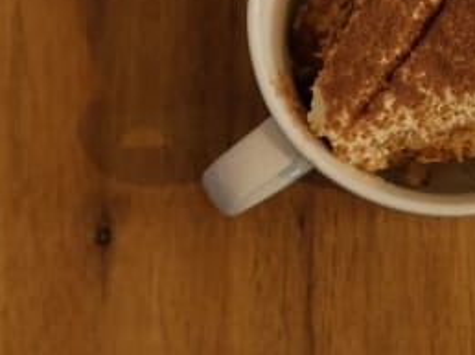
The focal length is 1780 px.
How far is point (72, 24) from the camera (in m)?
0.473
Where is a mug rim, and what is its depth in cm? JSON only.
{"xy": [369, 179], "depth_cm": 42.3}
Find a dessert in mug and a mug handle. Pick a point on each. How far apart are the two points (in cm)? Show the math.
Dessert in mug: pixel (442, 32), depth ≈ 42.1 cm
Mug handle: pixel (253, 170), depth ≈ 41.7 cm
Offset in the image plane ≈ 5.5 cm
Depth offset = 42.1 - 41.7 = 0.4 cm
Distance = √(offset in the image plane² + depth offset²) = √(5.5² + 0.4²) = 5.5 cm
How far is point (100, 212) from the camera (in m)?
0.468
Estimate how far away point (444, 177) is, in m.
0.455
